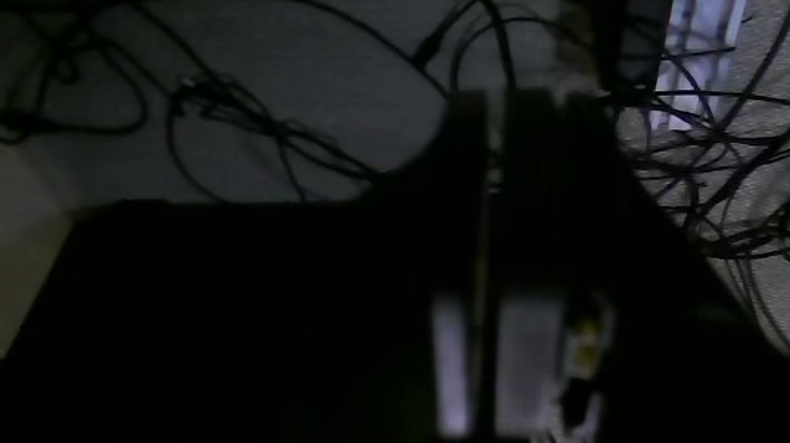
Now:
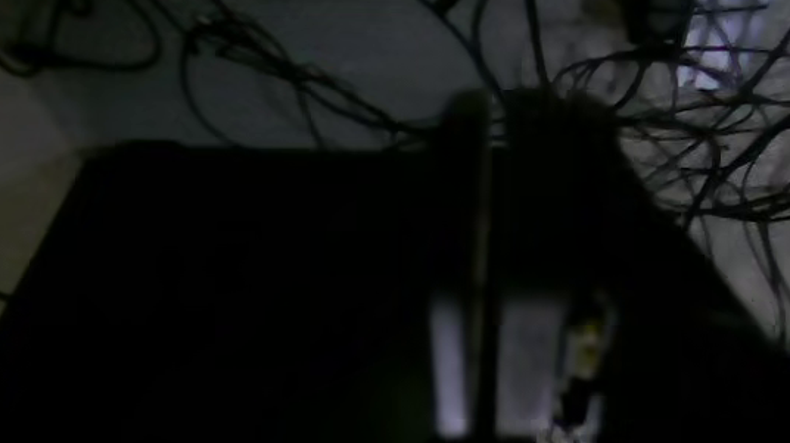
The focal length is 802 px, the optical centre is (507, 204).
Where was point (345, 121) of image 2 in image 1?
[328, 173]
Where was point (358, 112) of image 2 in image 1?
[341, 164]
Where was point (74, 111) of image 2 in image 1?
[63, 174]
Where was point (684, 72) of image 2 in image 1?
[657, 116]
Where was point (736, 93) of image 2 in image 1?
[708, 133]
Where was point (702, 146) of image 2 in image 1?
[680, 184]
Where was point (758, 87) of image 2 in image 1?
[730, 126]
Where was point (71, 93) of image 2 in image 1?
[59, 157]
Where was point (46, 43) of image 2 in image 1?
[34, 110]
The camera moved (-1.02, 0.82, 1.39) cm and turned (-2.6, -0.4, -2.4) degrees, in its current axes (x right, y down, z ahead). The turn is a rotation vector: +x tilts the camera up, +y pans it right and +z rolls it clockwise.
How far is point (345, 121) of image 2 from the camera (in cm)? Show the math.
In image 1: (328, 173)
Lens distortion: small
Corrected for the turn = (328, 173) rotated by (2.6, 0.4, 2.4) degrees = (336, 129)
Parallax in x = 336 - 345 = -9 px, too small to triangulate
Depth by eye: about 81.5 cm
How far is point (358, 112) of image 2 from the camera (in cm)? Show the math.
In image 1: (341, 164)
Lens distortion: small
Corrected for the turn = (341, 164) rotated by (2.6, 0.4, 2.4) degrees = (349, 121)
Parallax in x = 349 - 358 = -9 px, too small to triangulate
Depth by eye: about 80.8 cm
